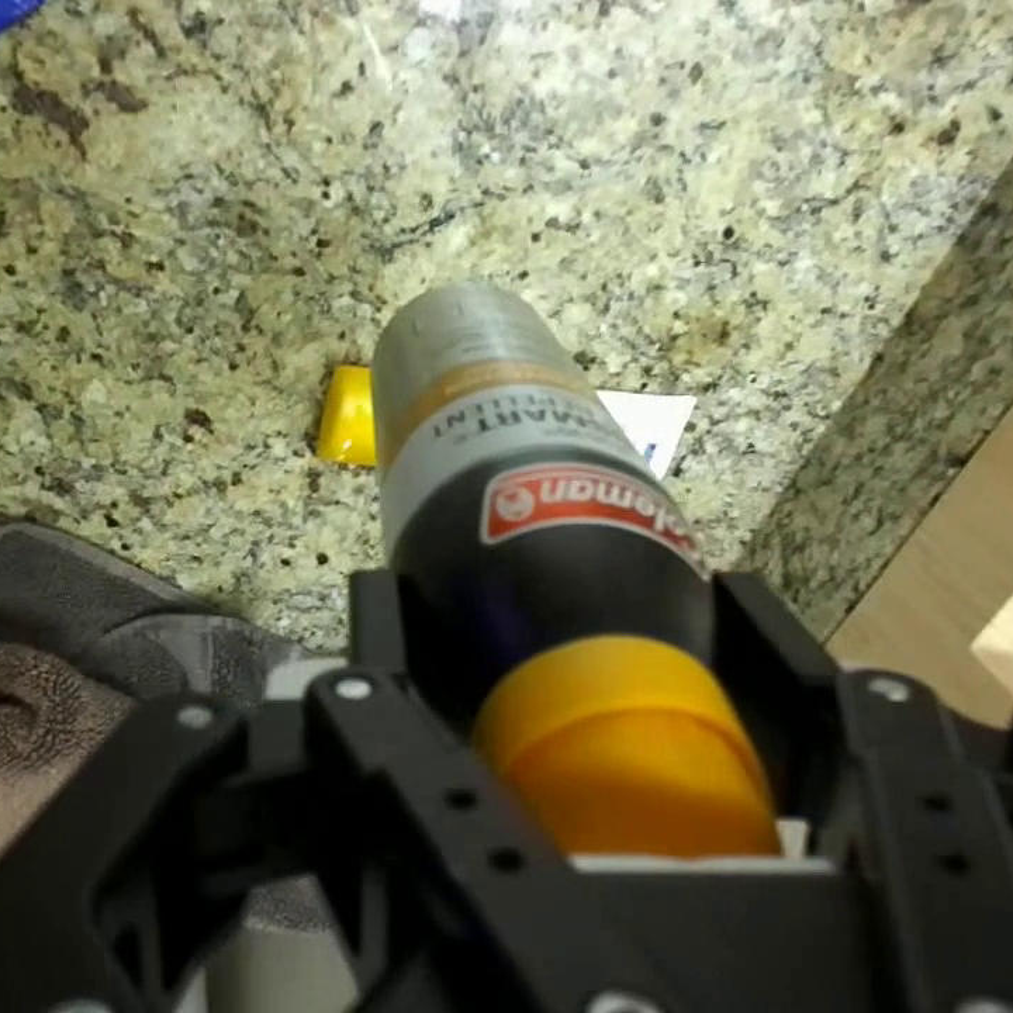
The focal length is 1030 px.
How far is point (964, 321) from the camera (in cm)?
41.5
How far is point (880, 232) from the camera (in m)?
0.426
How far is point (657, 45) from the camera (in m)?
0.381
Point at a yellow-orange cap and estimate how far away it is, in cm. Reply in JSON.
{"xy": [608, 733], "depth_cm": 11.8}
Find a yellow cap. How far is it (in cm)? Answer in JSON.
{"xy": [346, 427], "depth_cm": 42.1}
